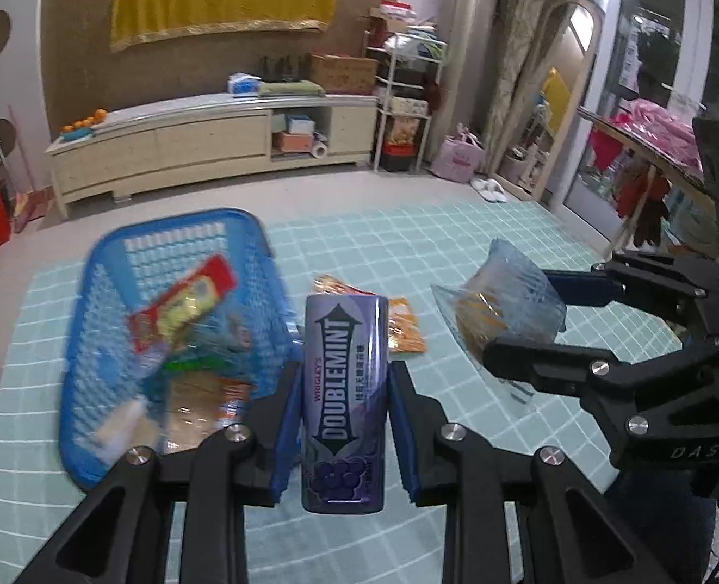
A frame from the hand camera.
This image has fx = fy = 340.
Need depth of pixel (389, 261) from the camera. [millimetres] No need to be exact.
505 mm
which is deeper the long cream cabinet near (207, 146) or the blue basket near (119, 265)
the long cream cabinet
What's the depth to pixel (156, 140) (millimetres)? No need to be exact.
1154 mm
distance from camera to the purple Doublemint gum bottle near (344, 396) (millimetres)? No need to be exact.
108 mm
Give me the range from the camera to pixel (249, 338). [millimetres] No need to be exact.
319 mm
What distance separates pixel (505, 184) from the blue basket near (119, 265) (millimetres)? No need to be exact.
2144 mm
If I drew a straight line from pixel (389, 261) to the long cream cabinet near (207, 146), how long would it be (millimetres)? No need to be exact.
1244 mm
